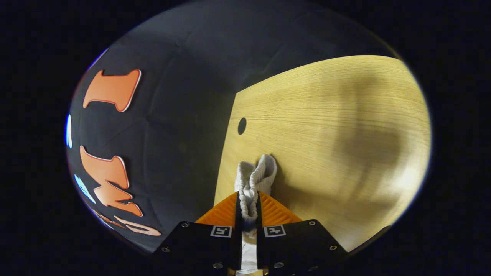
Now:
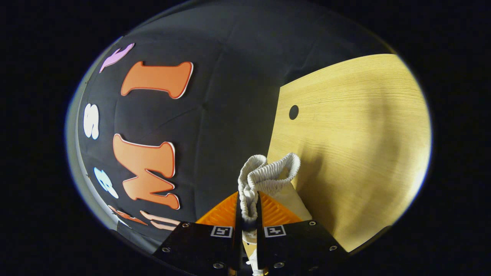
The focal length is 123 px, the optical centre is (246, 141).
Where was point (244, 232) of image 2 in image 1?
on the gripper
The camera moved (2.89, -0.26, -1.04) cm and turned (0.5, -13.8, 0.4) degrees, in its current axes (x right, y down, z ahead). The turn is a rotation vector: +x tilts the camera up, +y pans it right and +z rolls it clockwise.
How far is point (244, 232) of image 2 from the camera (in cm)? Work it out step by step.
Match in image 1: it moves with the camera, so can't triangulate
Estimated depth ≈ 7.5 cm
